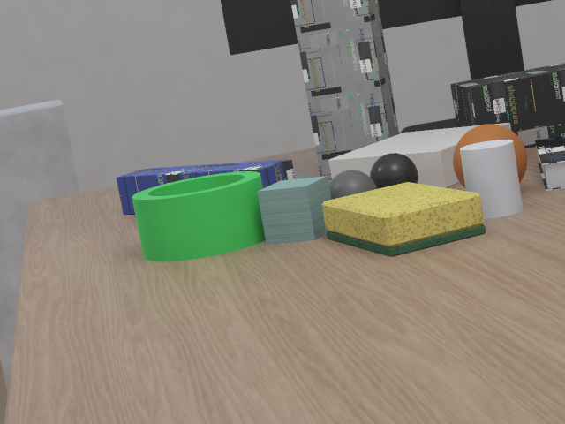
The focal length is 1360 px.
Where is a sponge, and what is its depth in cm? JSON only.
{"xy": [403, 218], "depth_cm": 89.2}
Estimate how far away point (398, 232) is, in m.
0.892
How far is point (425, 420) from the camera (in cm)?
55.8
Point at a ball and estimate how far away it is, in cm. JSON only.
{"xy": [393, 170], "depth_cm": 108.6}
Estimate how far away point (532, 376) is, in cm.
59.0
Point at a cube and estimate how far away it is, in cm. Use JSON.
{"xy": [294, 209], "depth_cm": 100.2}
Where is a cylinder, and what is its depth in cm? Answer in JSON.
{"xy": [493, 177], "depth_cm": 96.0}
